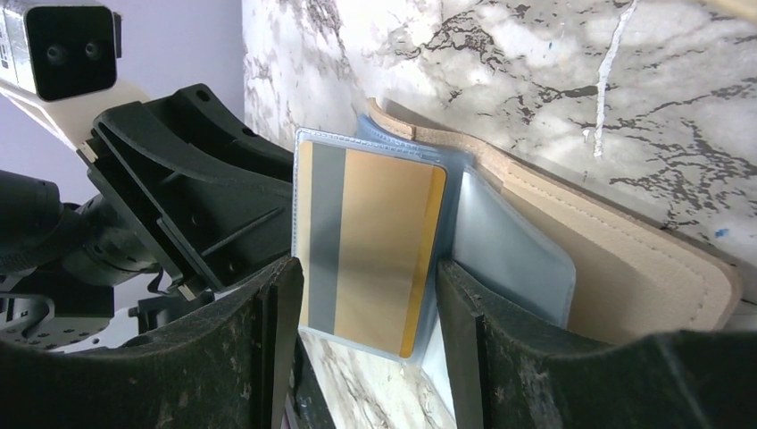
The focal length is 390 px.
To avoid the tan cover at (x=625, y=277), the gripper should sidestep left.
toward the gold credit card at (x=376, y=241), the camera-relative depth direction for the tan cover at (x=625, y=277): farther
Since the empty sleeve at (x=513, y=250) won't move, the gold credit card at (x=376, y=241) must go to the right in the image to meet it.
